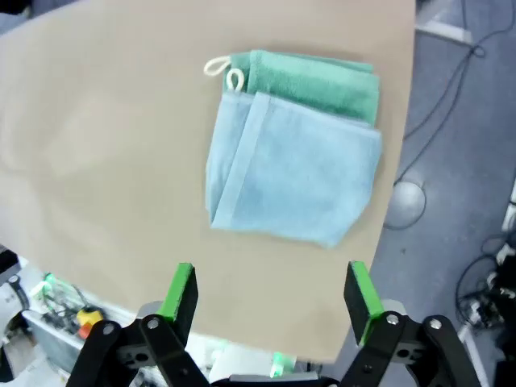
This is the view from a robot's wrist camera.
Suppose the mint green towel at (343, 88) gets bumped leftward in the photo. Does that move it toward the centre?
Yes
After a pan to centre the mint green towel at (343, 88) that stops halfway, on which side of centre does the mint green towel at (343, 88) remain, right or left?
Right
